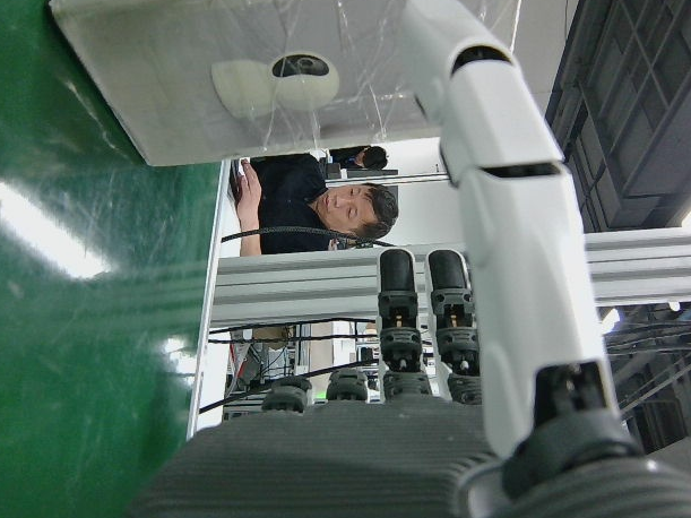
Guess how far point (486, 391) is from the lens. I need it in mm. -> The camera is 95 mm from point (486, 391).
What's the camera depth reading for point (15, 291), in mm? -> Somewhere near 160 mm.
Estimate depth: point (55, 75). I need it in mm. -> 186 mm or so.
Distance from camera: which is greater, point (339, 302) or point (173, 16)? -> I'd go with point (339, 302).
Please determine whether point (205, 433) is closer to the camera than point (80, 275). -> Yes
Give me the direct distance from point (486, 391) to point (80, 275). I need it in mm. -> Somewhere around 161 mm.
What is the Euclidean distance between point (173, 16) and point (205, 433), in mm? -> They're about 150 mm apart.
